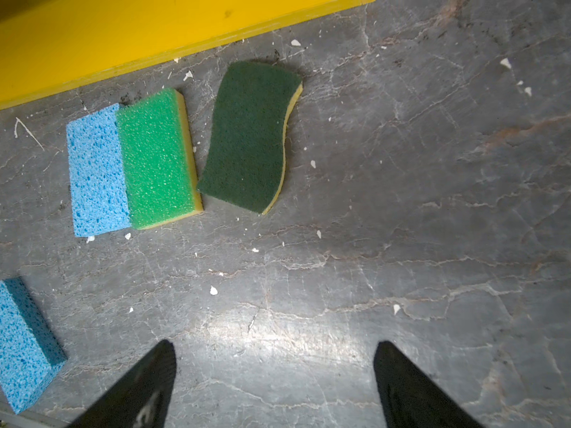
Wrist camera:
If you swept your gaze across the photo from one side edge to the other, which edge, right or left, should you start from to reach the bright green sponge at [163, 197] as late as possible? right
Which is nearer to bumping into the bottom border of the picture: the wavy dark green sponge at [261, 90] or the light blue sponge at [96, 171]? the light blue sponge
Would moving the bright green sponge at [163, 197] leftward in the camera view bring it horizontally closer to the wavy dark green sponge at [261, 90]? no
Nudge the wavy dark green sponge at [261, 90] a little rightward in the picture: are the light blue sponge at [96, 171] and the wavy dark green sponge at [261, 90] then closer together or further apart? further apart
